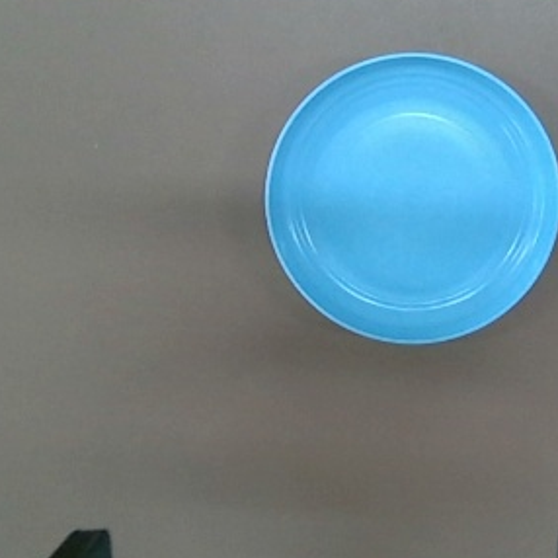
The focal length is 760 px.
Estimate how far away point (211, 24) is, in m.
0.499
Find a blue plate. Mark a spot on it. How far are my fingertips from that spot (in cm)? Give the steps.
Where the fingertips would meet: pixel (337, 546), depth ≈ 16.4 cm
Blue plate: pixel (414, 178), depth ≈ 51.9 cm
Ahead = object depth - fingertip depth = 51.9 - 16.4 = 35.5 cm
Right of the fingertips ≈ 3.1 cm
Down from the fingertips ≈ -11.8 cm
Straight-line distance = √(ahead² + right² + down²) = √(35.5² + 3.1² + (-11.8)²) = 37.5 cm
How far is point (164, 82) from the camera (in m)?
0.509
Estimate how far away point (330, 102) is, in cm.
49.9
